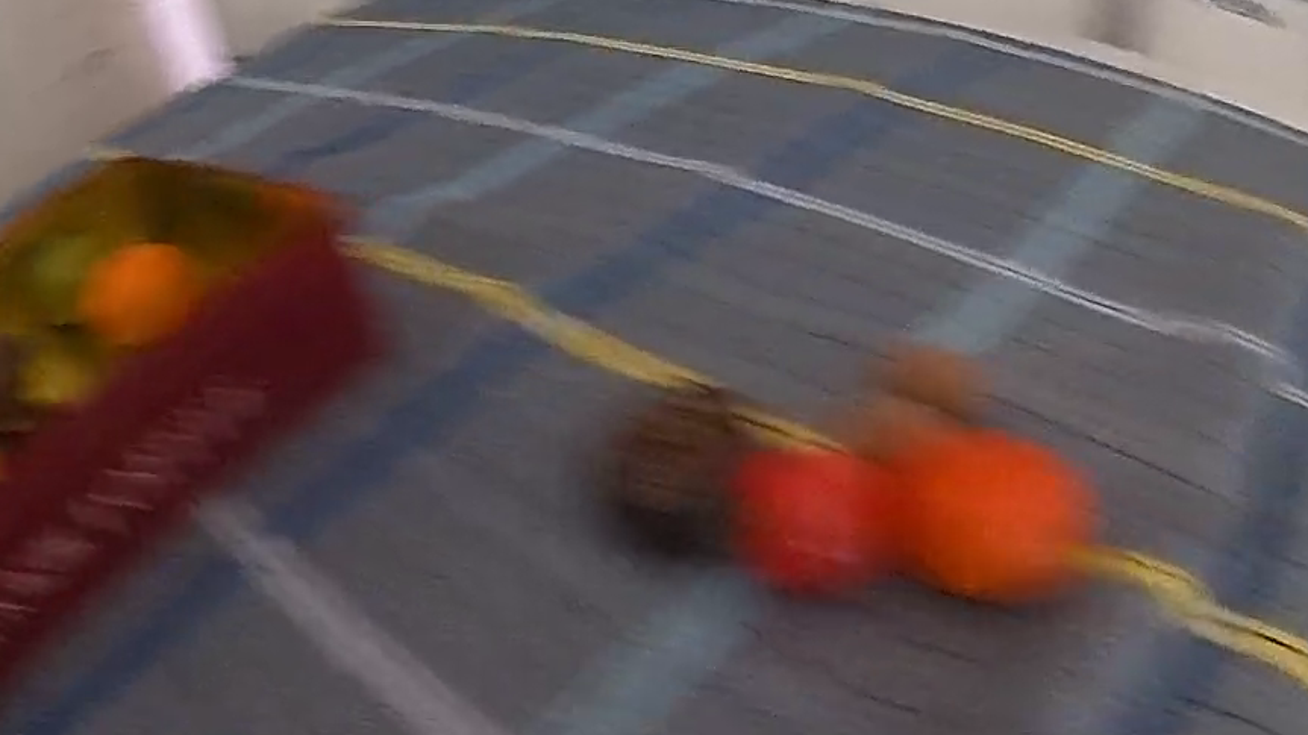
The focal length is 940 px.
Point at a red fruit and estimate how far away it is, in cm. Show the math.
Location: (807, 511)
Edge pixels: (734, 520), (887, 520)
Span in pixels = 887 − 734 = 153 px
Actual span ≈ 3.1 cm
Distance from the camera = focal length × actual span / span in pixels = 940 × 3.1 / 153 = 19.0 cm
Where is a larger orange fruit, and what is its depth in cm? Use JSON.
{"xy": [991, 517], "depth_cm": 17.5}
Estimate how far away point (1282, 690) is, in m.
0.163
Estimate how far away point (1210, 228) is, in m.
0.290
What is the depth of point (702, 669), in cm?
19.0
